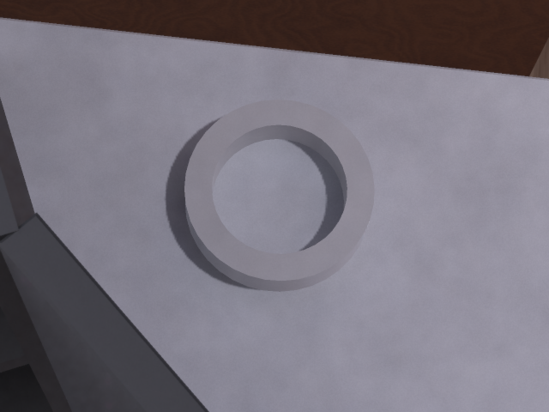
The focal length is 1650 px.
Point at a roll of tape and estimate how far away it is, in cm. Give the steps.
Location: (284, 127)
Edge pixels: (255, 288), (301, 102)
Size in pixels = sqrt((301 - 255)^2 + (288 - 102)^2) = 192 px
Real size: about 10.9 cm
Depth = focal length * real size / size in pixels = 1650 * 10.9 / 192 = 93.7 cm
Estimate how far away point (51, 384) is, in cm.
65.5
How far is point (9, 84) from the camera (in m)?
0.961
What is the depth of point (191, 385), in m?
0.912
